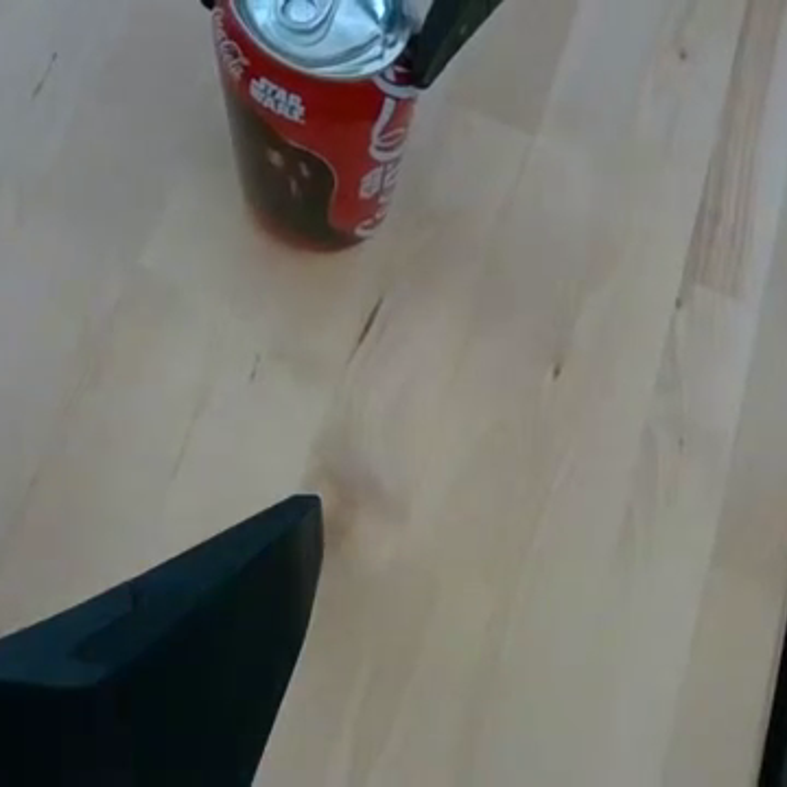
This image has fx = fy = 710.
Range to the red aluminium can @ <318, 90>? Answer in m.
0.207 m.
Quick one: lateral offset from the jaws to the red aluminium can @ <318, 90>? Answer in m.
0.060 m to the left.
